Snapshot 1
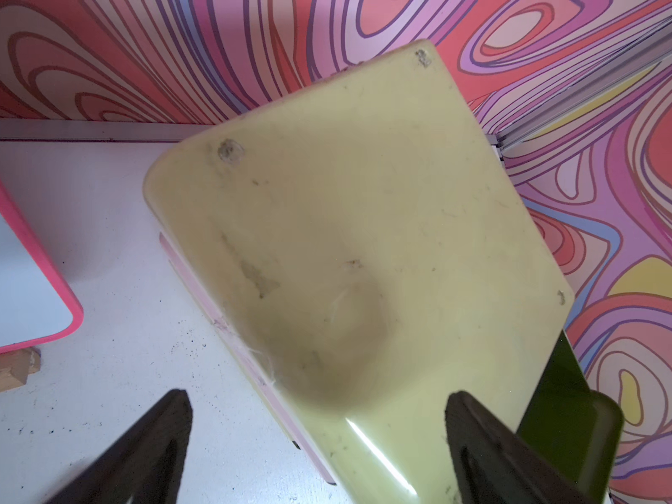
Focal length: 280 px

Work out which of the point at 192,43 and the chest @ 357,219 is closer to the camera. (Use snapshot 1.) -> the chest @ 357,219
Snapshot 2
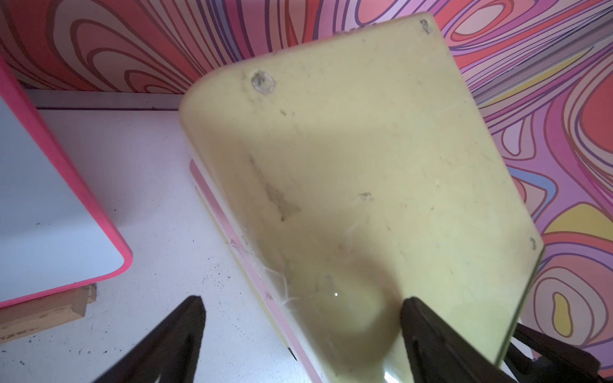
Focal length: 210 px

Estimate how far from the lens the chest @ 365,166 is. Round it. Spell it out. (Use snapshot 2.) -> ten centimetres
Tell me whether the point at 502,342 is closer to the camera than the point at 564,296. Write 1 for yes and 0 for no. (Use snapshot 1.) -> 1
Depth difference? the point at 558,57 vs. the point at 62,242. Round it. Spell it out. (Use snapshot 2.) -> thirty centimetres
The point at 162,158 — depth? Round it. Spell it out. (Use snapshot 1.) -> ten centimetres
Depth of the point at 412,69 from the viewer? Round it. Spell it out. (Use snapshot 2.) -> thirteen centimetres
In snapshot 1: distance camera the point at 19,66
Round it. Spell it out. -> twenty-three centimetres
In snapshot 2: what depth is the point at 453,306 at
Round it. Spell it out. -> eleven centimetres
